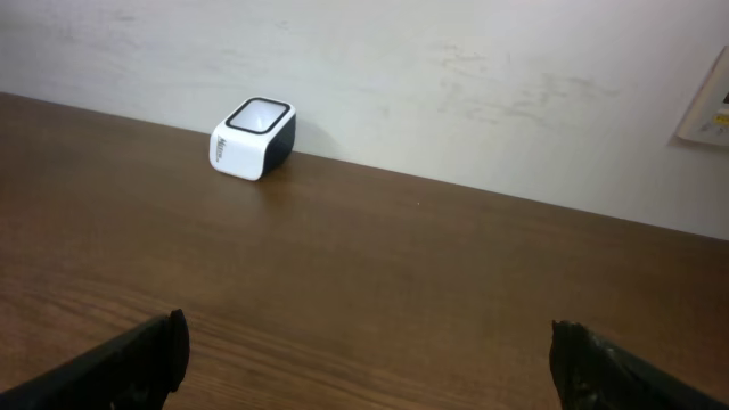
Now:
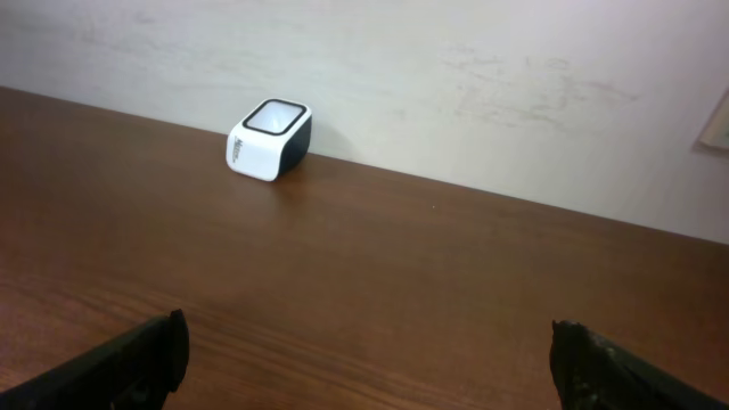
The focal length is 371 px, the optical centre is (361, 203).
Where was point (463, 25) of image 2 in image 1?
[445, 23]
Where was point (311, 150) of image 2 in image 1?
[296, 149]
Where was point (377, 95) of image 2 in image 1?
[361, 92]
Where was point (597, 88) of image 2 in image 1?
[577, 84]
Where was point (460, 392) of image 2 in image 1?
[444, 387]
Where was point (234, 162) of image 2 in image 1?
[217, 161]
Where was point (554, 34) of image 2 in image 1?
[534, 31]
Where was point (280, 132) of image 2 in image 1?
[264, 131]
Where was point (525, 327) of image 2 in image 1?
[509, 321]
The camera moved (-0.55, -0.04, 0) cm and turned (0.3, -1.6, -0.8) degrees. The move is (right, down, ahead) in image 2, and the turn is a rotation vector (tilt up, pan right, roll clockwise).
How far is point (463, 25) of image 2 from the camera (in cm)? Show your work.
In image 1: (445, 23)
Lens distortion: small
With the camera's turn undone = (445, 23) rotated by (-0.3, 1.6, 0.8) degrees = (458, 25)
Parallax in x = 458 - 463 = -5 px, too small to triangulate
Estimated depth ~ 50.4 cm
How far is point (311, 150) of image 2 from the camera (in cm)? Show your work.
In image 1: (296, 149)
Lens distortion: small
With the camera's turn undone = (296, 149) rotated by (-0.3, 1.6, 0.8) degrees = (307, 150)
Parallax in x = 307 - 311 = -4 px, too small to triangulate
Estimated depth ~ 65.0 cm
